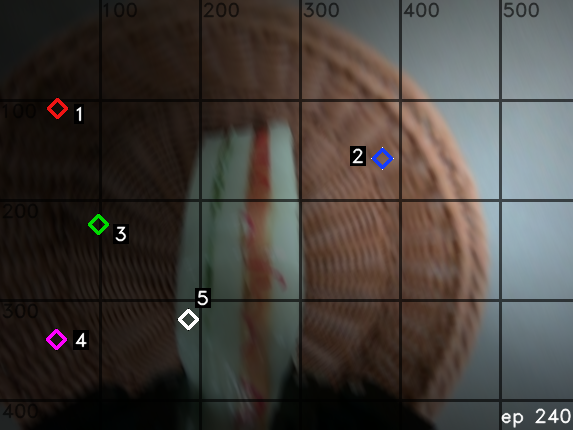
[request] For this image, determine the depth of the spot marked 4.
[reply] roughly 227 millimetres
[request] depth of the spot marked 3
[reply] roughly 224 millimetres
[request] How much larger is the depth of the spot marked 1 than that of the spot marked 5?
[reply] roughly 61 millimetres
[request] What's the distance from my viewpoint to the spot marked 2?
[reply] roughly 197 millimetres
